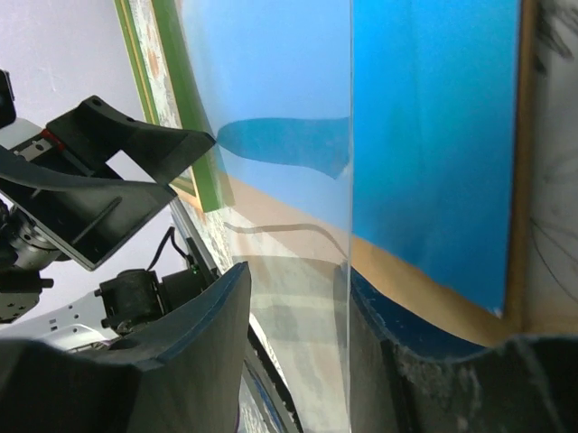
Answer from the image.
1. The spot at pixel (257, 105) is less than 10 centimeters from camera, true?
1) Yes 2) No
2
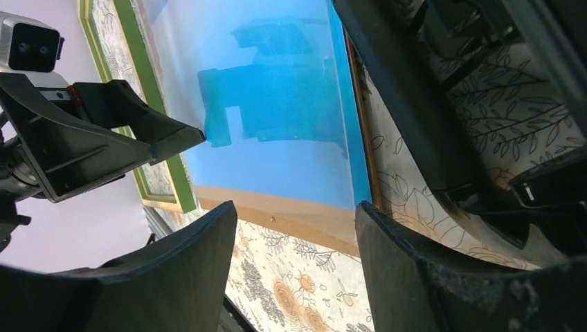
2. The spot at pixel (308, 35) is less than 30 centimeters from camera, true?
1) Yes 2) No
1
